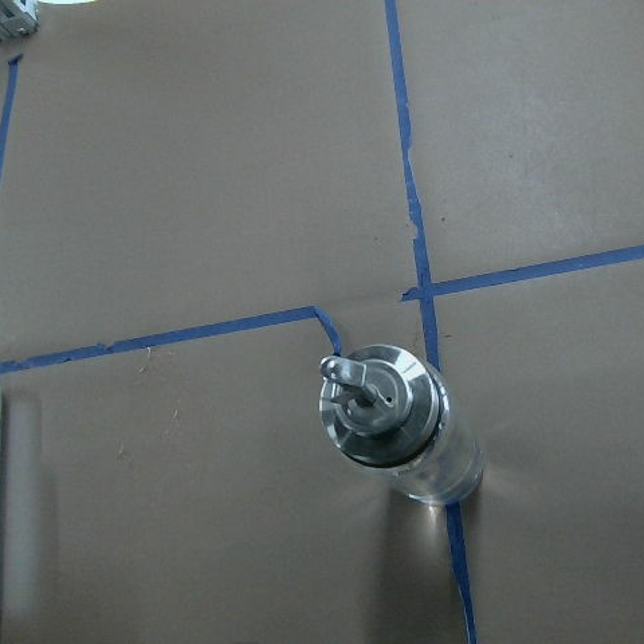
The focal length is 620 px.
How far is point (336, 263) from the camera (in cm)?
48.5
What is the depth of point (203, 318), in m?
0.491
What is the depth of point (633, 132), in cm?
47.5
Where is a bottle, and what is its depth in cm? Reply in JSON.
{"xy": [387, 408], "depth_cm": 25.6}
